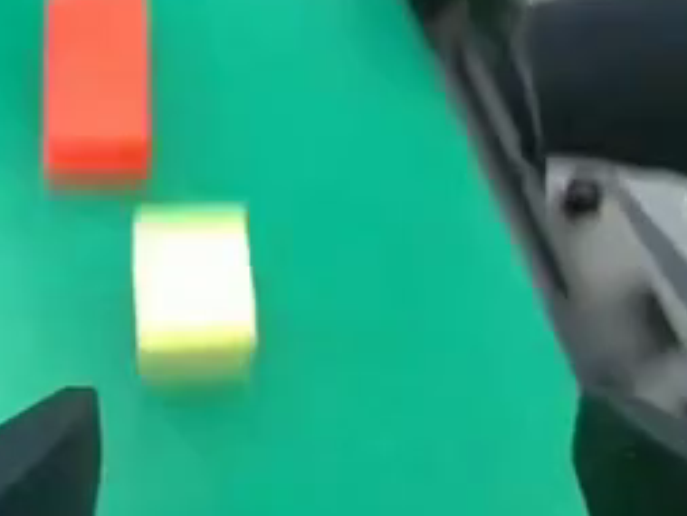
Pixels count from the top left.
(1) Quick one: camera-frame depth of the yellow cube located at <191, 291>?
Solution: Approx. 0.226 m.
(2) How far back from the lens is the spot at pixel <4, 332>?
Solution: Approx. 0.249 m.
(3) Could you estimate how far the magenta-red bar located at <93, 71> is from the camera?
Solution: Approx. 0.267 m.
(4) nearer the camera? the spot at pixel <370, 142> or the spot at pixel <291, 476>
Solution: The spot at pixel <291, 476>.
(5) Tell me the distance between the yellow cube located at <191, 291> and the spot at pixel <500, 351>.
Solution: Approx. 0.109 m.
